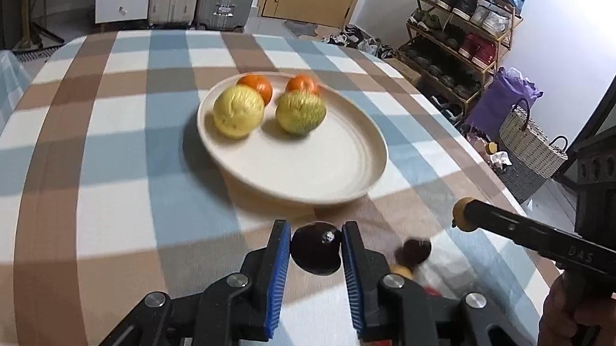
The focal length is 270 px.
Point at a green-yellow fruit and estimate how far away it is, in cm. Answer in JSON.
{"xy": [301, 112], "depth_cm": 26.3}
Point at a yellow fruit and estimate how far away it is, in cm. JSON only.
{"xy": [238, 111], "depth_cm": 23.0}
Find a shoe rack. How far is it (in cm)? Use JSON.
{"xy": [464, 26], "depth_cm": 141.1}
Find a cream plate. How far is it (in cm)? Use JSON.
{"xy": [322, 163], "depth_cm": 27.5}
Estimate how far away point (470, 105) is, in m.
1.474
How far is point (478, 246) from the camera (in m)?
0.262
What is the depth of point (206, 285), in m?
0.155
